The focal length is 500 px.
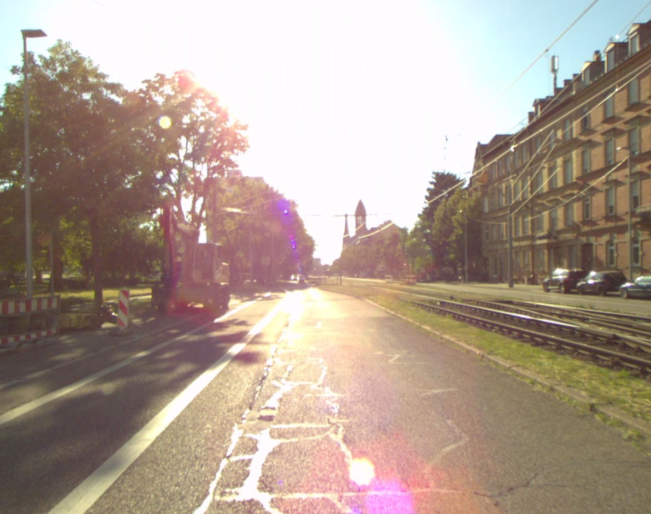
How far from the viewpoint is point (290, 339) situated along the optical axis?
1263 centimetres

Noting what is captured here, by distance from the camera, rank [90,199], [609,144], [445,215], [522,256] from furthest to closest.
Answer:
[445,215]
[522,256]
[609,144]
[90,199]

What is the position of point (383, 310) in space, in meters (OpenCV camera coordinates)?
(2.21, 2.21, 20.18)

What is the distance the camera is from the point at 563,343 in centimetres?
1083

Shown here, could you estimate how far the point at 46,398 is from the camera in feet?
23.8

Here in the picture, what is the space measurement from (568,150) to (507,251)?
53.2 feet

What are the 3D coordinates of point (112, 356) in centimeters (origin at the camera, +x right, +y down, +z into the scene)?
(-481, 224, 1078)

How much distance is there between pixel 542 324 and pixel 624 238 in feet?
89.8

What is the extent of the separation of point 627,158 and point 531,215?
1549cm

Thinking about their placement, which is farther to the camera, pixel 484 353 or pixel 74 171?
pixel 74 171

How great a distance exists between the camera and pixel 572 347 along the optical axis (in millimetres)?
9354

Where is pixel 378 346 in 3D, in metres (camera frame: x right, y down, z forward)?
(1.09, 1.98, 10.86)

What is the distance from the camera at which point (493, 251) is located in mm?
62831

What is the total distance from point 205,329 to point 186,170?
24.5m

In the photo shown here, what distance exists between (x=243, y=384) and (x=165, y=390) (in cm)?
122

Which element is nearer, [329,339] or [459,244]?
[329,339]

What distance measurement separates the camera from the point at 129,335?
534 inches

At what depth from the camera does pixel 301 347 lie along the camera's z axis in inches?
444

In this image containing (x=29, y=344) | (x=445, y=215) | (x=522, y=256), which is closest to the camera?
(x=29, y=344)

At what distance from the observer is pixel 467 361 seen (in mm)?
8856

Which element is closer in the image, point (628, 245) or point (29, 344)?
point (29, 344)

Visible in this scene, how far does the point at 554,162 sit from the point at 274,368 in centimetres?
4504

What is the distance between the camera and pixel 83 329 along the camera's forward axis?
45.7 ft
